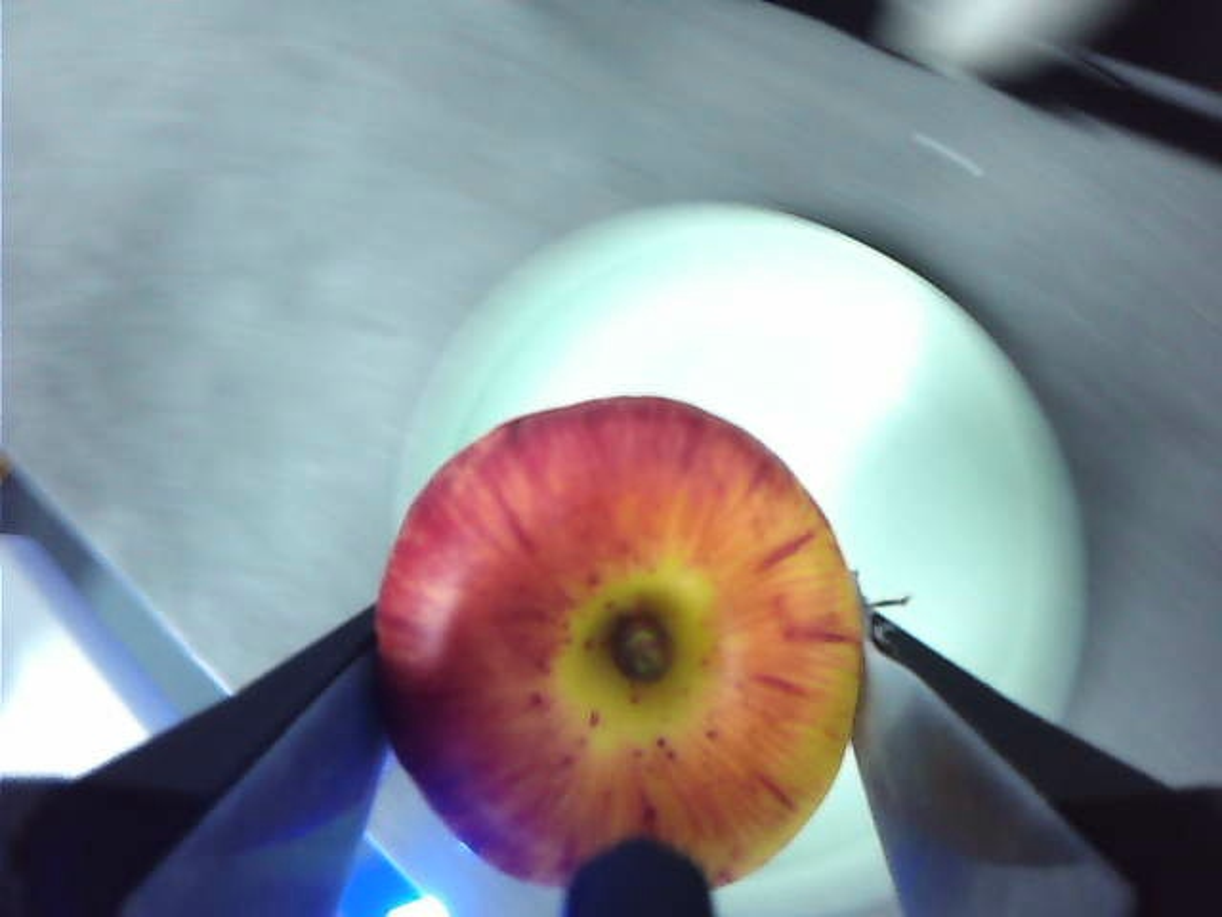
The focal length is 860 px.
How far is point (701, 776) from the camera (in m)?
0.108
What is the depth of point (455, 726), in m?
0.106
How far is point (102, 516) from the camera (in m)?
0.385
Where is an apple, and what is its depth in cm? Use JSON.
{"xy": [621, 612], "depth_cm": 10.9}
